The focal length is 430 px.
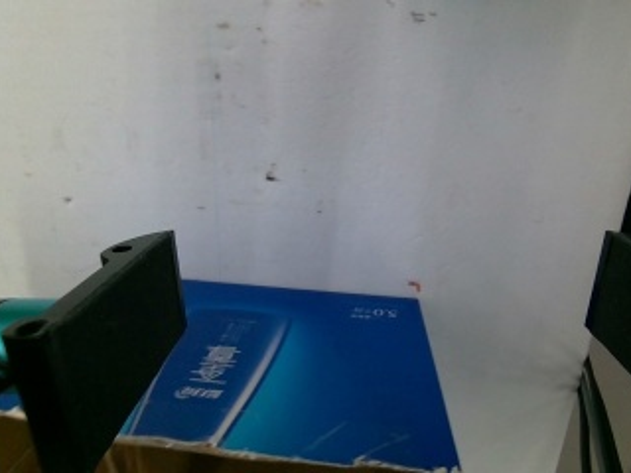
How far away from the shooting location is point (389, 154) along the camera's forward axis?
300 mm

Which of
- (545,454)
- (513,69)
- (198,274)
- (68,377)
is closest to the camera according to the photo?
(68,377)

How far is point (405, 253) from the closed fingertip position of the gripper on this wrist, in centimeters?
21.5

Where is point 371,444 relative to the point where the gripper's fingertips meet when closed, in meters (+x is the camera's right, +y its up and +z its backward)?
(0.007, -0.085, -0.076)

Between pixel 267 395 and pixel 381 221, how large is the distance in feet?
0.50

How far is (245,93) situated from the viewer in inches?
11.70

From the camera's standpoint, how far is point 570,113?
27.9 centimetres

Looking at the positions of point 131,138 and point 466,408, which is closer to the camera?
point 131,138

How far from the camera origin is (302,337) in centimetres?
26.9

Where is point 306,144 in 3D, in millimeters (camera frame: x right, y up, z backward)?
(-5, 65, -303)

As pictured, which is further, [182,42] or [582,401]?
[582,401]

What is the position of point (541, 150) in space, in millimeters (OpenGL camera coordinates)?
(159, 60, -288)

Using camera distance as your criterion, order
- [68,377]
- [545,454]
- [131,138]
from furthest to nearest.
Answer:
[545,454], [131,138], [68,377]

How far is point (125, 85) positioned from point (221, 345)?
19.1cm

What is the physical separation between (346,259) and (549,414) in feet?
0.75

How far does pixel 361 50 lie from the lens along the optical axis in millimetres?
280

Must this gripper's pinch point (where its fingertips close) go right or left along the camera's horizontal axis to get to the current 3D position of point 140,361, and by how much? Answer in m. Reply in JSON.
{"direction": "left", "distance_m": 0.051}

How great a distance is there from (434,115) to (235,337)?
0.645 feet

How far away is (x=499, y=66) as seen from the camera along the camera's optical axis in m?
0.27

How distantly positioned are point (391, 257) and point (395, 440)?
155 mm

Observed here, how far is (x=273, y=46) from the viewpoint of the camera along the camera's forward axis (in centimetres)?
28.6

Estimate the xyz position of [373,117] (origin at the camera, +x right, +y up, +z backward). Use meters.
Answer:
(0.041, 0.082, -0.293)

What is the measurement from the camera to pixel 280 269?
335mm

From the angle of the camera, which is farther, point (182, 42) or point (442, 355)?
point (442, 355)

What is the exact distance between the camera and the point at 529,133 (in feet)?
0.94

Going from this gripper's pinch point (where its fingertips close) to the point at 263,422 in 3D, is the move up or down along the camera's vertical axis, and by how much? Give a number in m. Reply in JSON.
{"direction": "down", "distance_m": 0.078}

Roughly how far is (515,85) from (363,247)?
0.504 ft
